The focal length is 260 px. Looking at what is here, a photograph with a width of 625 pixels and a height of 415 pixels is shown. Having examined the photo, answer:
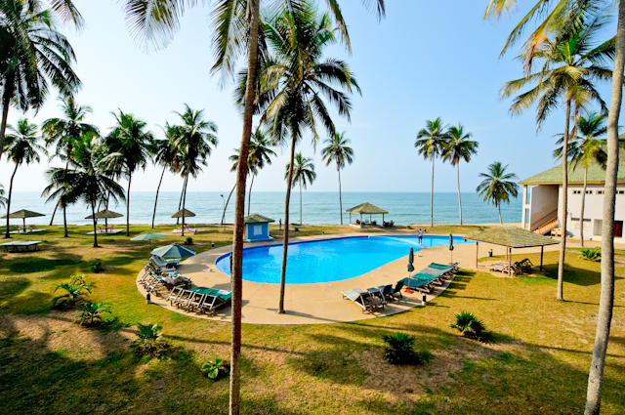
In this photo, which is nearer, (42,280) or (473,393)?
(473,393)

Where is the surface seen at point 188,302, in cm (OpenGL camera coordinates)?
(-530, -406, -1133)

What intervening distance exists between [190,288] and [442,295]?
41.7ft

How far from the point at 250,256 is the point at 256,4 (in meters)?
21.4

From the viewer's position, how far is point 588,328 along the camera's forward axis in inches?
375

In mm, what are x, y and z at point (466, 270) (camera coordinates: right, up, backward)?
(9757, -4027, -16750)

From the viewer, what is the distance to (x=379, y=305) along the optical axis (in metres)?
11.7

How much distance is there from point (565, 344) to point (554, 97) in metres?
9.94

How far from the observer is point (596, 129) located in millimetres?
21875

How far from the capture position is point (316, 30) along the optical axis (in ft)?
32.3

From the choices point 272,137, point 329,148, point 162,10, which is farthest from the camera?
point 329,148

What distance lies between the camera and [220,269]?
18.4 m

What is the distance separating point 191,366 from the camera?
24.6 ft

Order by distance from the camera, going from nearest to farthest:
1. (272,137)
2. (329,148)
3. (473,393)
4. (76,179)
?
(473,393) < (272,137) < (76,179) < (329,148)

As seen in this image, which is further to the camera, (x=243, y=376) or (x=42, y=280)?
(x=42, y=280)

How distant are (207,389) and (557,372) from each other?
9372 millimetres

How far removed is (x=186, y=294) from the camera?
12.7 m

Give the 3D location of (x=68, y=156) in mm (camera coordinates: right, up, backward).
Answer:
(-25262, 5265, -27375)

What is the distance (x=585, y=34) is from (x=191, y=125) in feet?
105

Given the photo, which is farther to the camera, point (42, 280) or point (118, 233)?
point (118, 233)

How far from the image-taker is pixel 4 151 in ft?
93.6

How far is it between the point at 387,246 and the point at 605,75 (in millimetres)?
20987

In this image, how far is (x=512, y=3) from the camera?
621 cm
